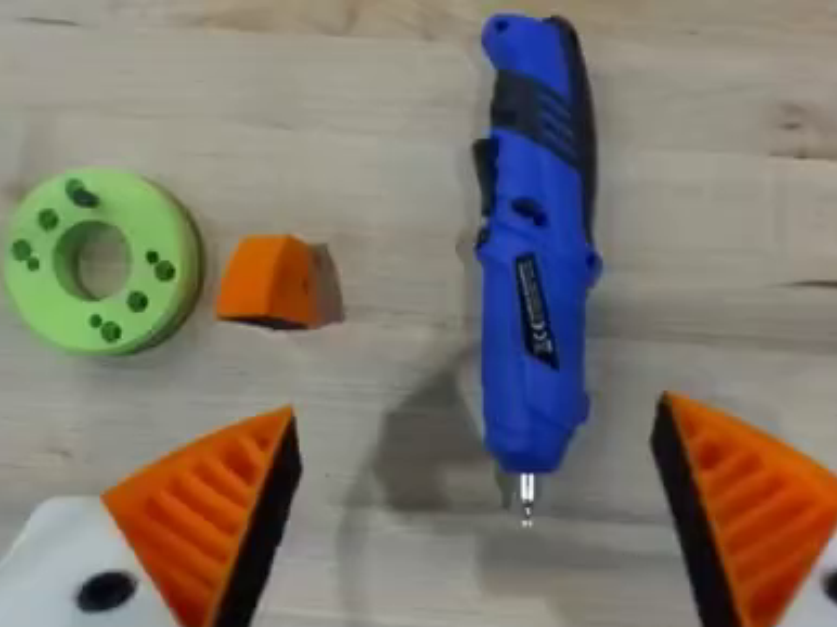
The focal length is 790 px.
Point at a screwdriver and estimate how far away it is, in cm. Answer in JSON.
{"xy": [532, 228], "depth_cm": 34.3}
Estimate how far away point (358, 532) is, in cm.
38.8
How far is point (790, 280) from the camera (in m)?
0.379
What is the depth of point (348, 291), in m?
0.387
